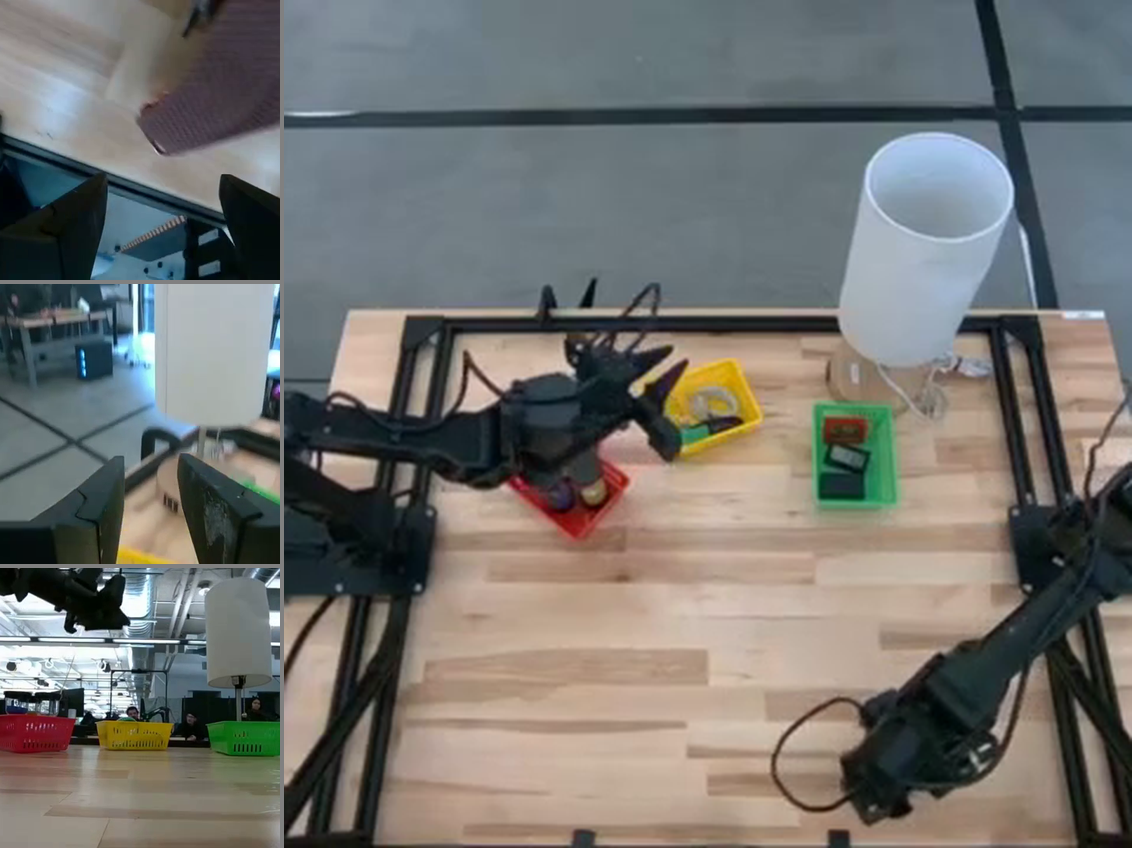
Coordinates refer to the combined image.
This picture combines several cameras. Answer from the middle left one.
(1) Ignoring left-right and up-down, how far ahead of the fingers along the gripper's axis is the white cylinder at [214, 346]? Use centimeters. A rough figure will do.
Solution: around 22 cm
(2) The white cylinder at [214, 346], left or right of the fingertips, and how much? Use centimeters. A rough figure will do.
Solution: right by 9 cm
